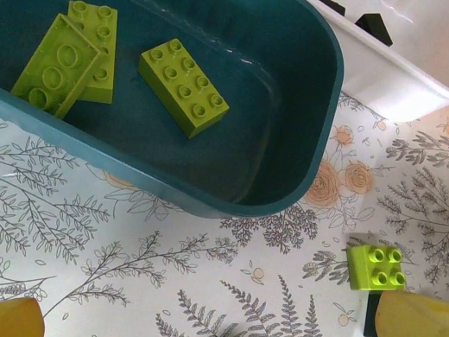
The horizontal and vertical correction to target the dark teal tray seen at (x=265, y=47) is 1.8 inches right and 2.2 inches up.
The lime-green lego seen at (x=167, y=66) lies to the gripper's left.
The end effector points straight at the lime brick seen at (x=66, y=60) after shifting 3.2 inches left and 2.1 inches up.
In the wrist camera frame, the gripper points at the lime-green lego seen at (x=167, y=66) by going up.
Along the camera's viewing axis, the dark teal tray is 10.2 inches out.
